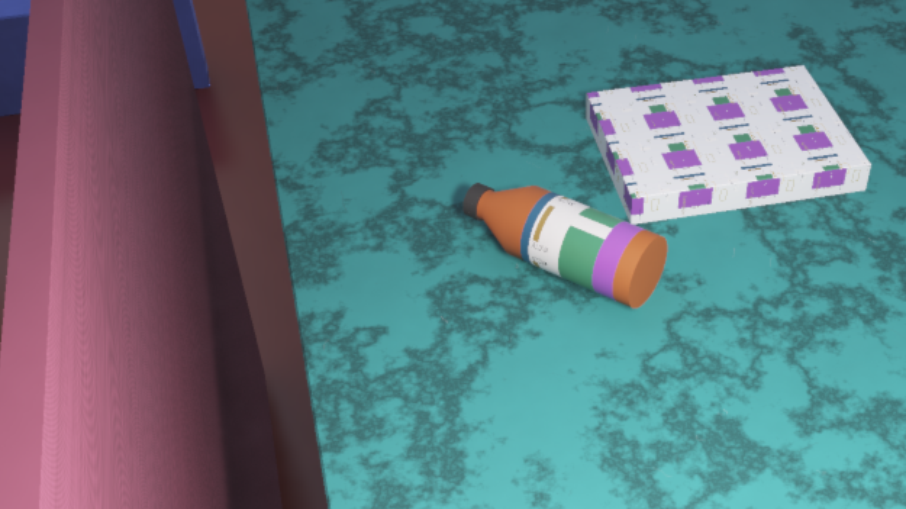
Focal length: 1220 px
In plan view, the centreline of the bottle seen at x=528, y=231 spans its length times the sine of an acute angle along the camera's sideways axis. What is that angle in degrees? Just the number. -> 50
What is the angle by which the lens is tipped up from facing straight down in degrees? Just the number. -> 49
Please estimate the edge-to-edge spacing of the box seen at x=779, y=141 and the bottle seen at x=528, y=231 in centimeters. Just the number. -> 4.6
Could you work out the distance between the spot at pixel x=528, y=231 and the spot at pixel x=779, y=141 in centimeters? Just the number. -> 27.0
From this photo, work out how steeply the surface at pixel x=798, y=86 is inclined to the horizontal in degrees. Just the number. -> 0
